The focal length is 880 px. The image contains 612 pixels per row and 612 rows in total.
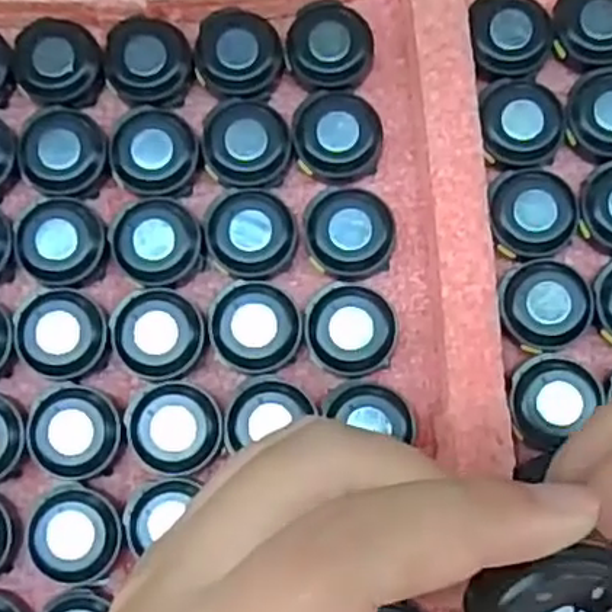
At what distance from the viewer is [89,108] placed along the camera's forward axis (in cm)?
30.5

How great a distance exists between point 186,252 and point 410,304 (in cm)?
7.5

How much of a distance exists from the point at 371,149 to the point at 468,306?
6.2cm

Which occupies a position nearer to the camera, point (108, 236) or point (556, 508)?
point (556, 508)

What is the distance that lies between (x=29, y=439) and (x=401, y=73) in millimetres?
174

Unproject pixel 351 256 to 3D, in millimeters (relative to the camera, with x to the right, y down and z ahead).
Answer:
(15, -16, 284)

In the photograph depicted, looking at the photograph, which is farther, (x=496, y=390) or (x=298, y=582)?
(x=496, y=390)

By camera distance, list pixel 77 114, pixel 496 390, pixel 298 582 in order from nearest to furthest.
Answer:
pixel 298 582, pixel 496 390, pixel 77 114

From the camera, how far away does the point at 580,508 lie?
14.3 centimetres

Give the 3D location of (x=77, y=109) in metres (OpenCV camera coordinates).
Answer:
(-0.077, -0.067, 0.303)

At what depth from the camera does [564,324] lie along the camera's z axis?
0.903ft

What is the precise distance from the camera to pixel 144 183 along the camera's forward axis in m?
0.292

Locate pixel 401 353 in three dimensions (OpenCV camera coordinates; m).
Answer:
(0.032, 0.016, 0.287)

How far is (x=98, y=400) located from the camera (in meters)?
0.281

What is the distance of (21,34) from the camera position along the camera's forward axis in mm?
303

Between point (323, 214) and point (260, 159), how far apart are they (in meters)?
0.028

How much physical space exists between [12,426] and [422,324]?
135 millimetres

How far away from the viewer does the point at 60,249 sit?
0.287 meters

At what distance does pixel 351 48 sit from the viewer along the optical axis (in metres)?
0.296

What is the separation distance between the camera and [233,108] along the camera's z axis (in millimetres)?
293

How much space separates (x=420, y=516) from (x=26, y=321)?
186 mm

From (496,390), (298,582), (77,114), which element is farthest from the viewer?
(77,114)

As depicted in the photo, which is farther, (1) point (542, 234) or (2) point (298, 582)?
(1) point (542, 234)
